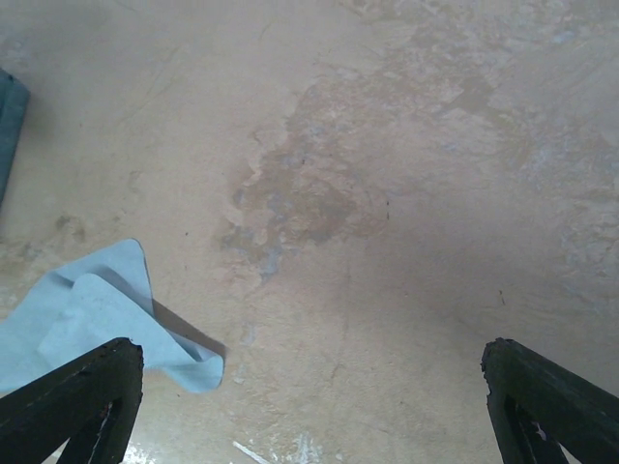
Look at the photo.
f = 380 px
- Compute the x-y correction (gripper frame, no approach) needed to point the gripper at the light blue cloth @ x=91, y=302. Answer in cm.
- Left: 14.3 centimeters; down: 7.6 centimeters
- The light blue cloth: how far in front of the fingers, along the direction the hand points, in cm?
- 12.4 centimeters
